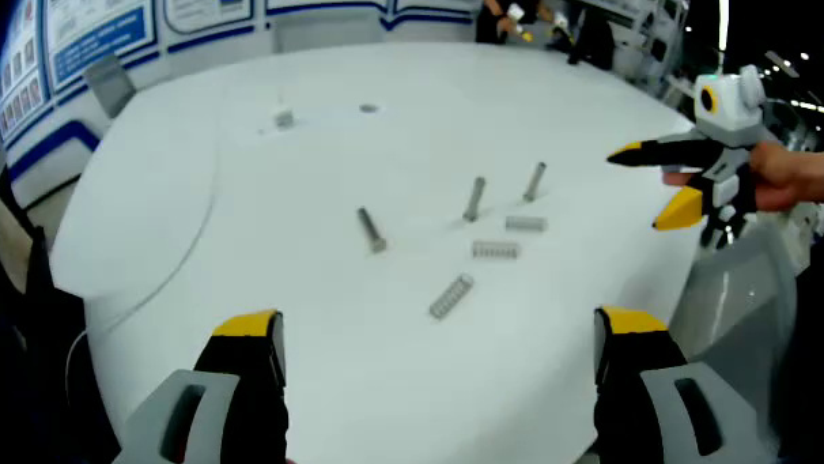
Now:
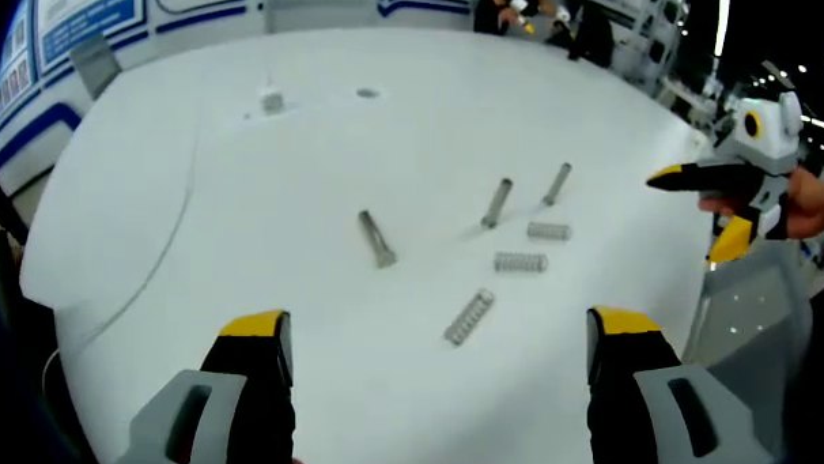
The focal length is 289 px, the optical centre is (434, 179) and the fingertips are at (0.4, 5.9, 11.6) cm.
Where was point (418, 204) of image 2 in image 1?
[408, 202]
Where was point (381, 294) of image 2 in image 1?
[373, 277]
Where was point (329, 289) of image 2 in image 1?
[330, 272]
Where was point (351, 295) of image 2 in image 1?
[348, 277]
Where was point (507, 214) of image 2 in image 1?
[487, 209]
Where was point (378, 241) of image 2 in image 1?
[373, 232]
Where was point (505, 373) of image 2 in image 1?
[480, 344]
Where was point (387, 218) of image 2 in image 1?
[381, 213]
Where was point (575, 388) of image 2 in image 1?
[546, 358]
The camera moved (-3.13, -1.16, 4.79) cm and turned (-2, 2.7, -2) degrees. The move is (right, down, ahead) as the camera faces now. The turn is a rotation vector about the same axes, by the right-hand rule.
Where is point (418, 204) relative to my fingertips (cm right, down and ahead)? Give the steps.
In image 1: (408, 202)
Lens distortion: small
Without the rotation = (408, 202) rotated by (2, -2.7, 2) degrees = (394, 191)
Shift in x = 394 - 418 = -24 px
Pixels from centre = 394 - 434 = -40 px
Depth = (focal length × move right - pixels from centre × move ahead) / shift = (289 × (-3.13) - (-40) × 4.79) / (-24) = (-904.57 - (-191.6)) / (-24) = -712.97 / (-24) = 29.7 cm
Right of the camera = (x - centre x) × depth / focal length = (418 - 434) × 29.7 / 289 = -1.6 cm
Down from the camera = (y - centre y) × depth / focal length = (204 - 179) × 29.7 / 289 = 2.6 cm
Offset = (right, down, depth) - fingertips = (-1.6, 2.6, 29.7) - (0.4, 5.9, 11.6) = (-2.0, -3.3, 18.1) cm
Would the fingertips close on that exact spot? no
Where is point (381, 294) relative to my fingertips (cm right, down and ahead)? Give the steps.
In image 1: (373, 277)
Lens distortion: too large to triangulate
Depth ≈ 21.5 cm
Right of the camera ≈ -4.2 cm
Down from the camera ≈ 9.2 cm
Offset = (right, down, depth) - fingertips = (-4.2, 9.2, 21.5) - (0.4, 5.9, 11.6) = (-4.6, 3.3, 9.9) cm
Would the fingertips close on that exact spot? no
